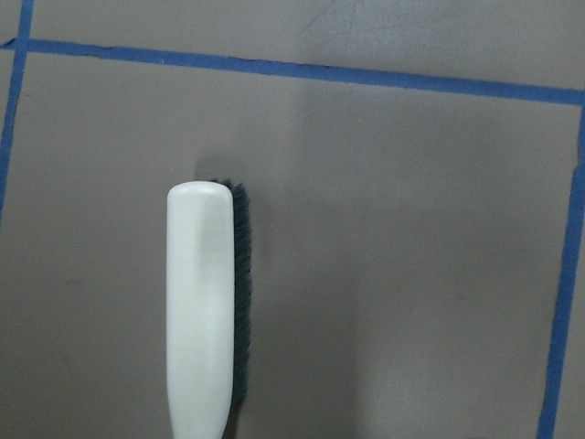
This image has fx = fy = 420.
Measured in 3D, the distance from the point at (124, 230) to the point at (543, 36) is 12 in.
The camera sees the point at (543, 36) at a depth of 10 in.
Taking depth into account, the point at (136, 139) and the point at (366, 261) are 7 in apart.
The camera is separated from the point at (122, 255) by 11 in.
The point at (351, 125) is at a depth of 11 in.
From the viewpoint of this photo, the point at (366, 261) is 11 in away.
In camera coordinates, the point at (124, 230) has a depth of 11 in.
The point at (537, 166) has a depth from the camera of 10 in.
